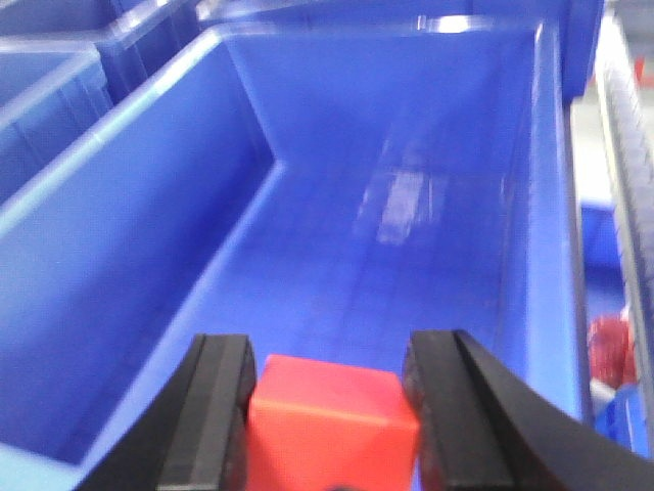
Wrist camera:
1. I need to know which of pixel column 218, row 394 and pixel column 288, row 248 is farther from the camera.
pixel column 288, row 248
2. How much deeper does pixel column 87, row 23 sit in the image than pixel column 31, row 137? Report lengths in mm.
457
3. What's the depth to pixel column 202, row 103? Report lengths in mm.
532
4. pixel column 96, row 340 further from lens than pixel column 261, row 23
No.
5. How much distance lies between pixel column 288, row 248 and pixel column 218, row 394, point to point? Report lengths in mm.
445
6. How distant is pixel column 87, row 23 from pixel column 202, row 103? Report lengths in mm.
594
